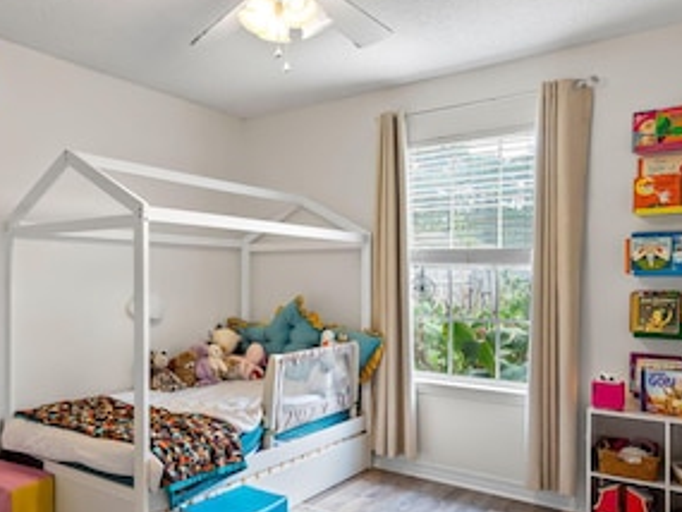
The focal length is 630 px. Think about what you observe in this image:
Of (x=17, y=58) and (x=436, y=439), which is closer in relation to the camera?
(x=17, y=58)

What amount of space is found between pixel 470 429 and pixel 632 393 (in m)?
0.93

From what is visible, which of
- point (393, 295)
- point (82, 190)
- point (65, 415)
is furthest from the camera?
point (393, 295)

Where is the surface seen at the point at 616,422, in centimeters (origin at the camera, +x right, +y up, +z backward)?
(137, -88, -360)

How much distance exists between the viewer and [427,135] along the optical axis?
4.17m

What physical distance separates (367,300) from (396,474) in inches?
44.4

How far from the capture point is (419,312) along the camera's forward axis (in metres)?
4.24

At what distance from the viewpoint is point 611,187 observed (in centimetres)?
363

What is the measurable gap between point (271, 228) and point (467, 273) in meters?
1.40

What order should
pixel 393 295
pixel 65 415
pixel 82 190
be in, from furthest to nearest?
pixel 393 295, pixel 82 190, pixel 65 415

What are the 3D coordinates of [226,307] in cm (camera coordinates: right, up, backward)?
(-89, -39, -461)

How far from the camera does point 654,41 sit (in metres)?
3.57

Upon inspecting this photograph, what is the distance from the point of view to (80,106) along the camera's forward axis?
3499 mm

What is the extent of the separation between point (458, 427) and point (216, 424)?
169cm

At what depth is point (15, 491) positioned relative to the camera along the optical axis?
249 cm

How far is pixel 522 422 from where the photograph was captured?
3852mm

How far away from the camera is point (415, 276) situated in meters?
4.24

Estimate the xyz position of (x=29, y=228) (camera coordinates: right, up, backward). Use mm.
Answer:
(-1587, 143, -2938)

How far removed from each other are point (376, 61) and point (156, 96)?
1461 millimetres

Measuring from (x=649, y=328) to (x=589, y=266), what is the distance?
0.43 meters

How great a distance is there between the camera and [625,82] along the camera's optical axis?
11.9 ft

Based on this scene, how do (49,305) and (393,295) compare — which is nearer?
(49,305)
